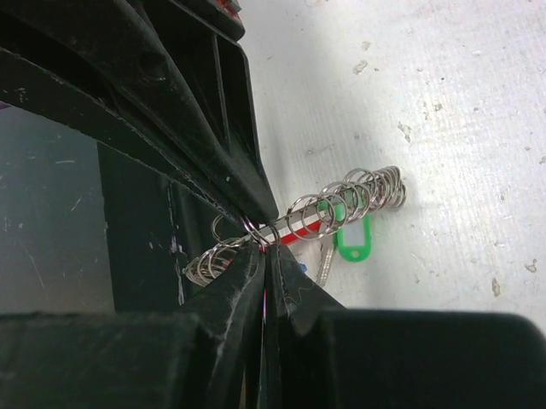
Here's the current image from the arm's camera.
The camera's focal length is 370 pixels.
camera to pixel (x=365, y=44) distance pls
Somewhere near 27.1 cm.
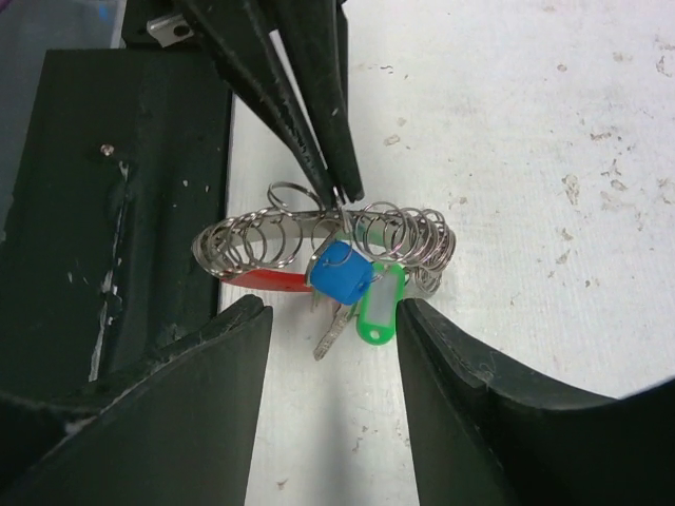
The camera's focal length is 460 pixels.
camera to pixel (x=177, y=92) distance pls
Somewhere near 32.0 cm.
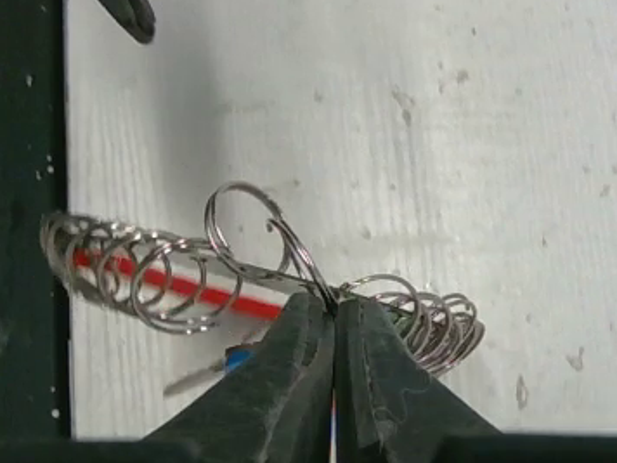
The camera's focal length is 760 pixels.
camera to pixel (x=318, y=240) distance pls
Somewhere near 27.6 cm.
